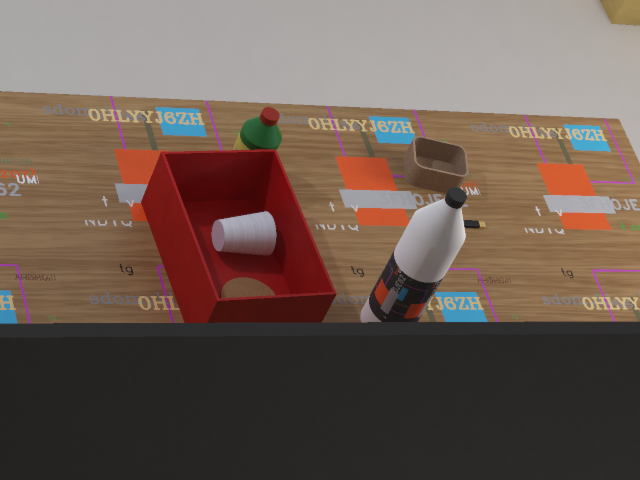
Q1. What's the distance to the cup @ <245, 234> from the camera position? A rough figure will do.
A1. about 3.3 meters

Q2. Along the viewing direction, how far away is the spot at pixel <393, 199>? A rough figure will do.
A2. about 3.5 meters

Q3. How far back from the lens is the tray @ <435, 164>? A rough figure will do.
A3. about 3.6 meters

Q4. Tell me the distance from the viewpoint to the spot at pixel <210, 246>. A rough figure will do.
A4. about 3.3 meters

